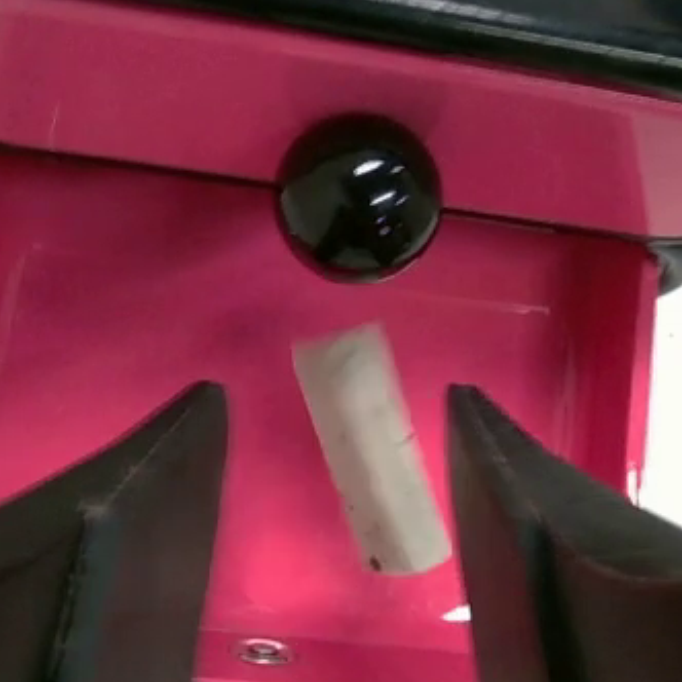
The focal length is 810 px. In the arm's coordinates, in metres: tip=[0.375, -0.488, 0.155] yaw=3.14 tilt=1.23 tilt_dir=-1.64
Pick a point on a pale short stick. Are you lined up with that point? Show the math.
Pale short stick: pixel (372, 455)
Where the gripper would land, going straight down: (298, 452)
Offset right in the picture ~ 0.012 m
Offset up in the picture ~ -0.006 m
Picture right, in the arm's axes = (cos(yaw), sin(yaw)) = (cos(3.14), sin(3.14)) = (-1.000, 0.002)
Picture up, in the arm's axes = (-sin(yaw), cos(yaw)) = (-0.002, -1.000)
Move = offset right * picture right + offset up * picture up = 0.012 * (-1.000, 0.002) + (-0.006) * (-0.002, -1.000) = (-0.012, 0.006) m
Goal = tip + move = (0.375, -0.488) + (-0.012, 0.006) = (0.363, -0.482) m
Length of the move = sqrt((-0.012)**2 + 0.006**2) = 0.013 m
Lined up (within 0.02 m)? 0.013 < 0.02, so yes
